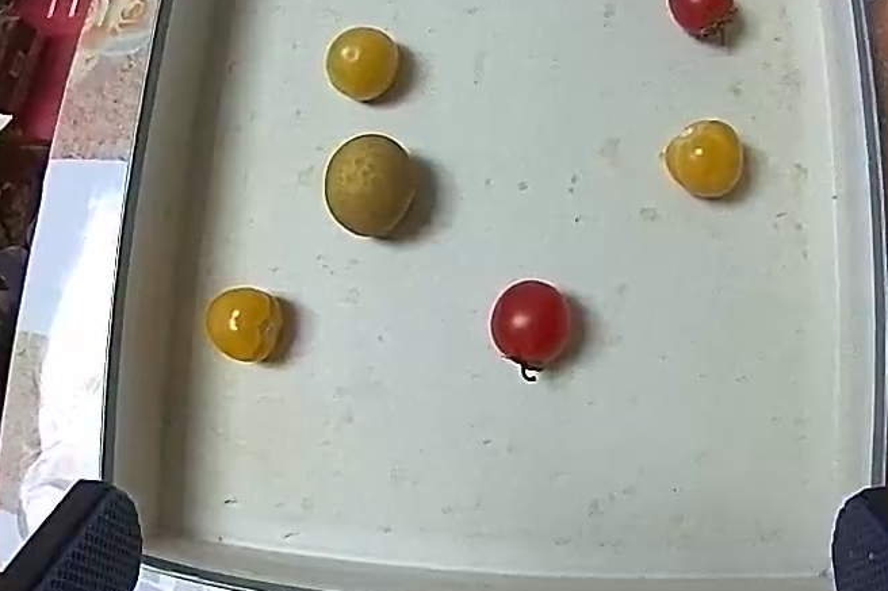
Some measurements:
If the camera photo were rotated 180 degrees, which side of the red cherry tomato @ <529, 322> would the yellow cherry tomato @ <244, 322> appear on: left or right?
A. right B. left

A.

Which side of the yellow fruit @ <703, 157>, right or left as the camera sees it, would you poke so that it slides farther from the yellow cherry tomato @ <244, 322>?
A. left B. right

A.

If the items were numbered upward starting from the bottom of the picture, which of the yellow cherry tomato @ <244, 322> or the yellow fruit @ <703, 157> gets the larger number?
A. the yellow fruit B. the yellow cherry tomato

A.

